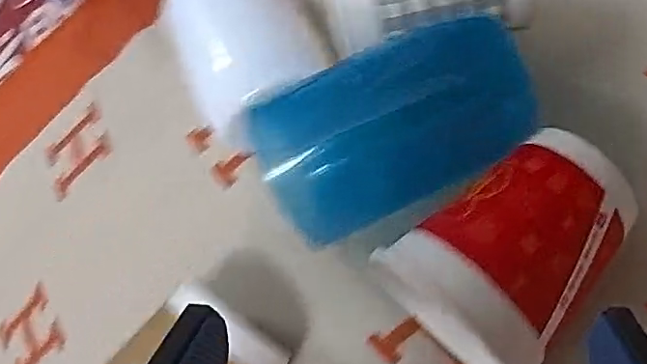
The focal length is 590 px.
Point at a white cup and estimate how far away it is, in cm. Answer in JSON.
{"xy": [245, 41], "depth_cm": 26.6}
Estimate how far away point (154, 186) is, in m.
0.306
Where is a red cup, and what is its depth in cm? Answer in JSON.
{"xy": [498, 267], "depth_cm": 18.1}
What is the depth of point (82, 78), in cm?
35.8
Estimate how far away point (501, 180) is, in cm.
20.5
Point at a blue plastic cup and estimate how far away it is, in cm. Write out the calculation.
Location: (423, 111)
Edge pixels: (268, 184), (523, 64)
Size in pixels = √((523 - 268)² + (184 - 64)²) = 282 px
Physical size ≈ 10.9 cm
Depth = focal length × physical size / size in pixels = 590 × 10.9 / 282 = 22.8 cm
